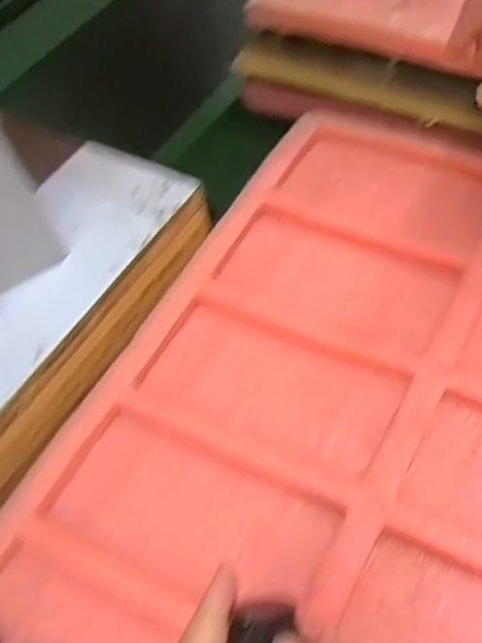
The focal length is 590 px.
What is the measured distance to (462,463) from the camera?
323mm

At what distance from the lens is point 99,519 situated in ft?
1.073

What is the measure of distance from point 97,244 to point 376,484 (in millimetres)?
232

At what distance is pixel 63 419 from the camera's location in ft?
1.214

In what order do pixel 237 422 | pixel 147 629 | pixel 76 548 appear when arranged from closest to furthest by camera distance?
pixel 147 629, pixel 76 548, pixel 237 422

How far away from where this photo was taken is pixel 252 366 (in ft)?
1.237

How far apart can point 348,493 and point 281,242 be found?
0.199 m

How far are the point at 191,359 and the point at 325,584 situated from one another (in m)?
0.167

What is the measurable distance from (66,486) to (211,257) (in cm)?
19.1

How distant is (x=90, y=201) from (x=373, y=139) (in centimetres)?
22.8

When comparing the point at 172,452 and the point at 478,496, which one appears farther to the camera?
the point at 172,452

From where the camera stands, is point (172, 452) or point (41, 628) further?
point (172, 452)

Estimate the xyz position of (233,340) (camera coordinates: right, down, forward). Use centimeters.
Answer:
(-0.5, 1.4, 39.2)

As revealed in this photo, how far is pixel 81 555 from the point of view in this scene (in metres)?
0.316

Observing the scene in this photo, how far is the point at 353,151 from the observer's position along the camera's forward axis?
49.5 centimetres

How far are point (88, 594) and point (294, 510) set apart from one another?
0.389 feet

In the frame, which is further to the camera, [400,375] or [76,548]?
[400,375]

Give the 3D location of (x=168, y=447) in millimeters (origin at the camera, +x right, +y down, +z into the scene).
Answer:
(-43, 76, 347)

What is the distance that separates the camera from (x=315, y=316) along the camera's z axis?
15.65 inches

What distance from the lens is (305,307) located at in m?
0.404

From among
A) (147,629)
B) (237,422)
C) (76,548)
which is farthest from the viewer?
(237,422)

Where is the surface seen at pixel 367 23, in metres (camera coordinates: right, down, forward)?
(0.093, -0.210, 0.462)

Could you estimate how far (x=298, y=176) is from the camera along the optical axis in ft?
1.554
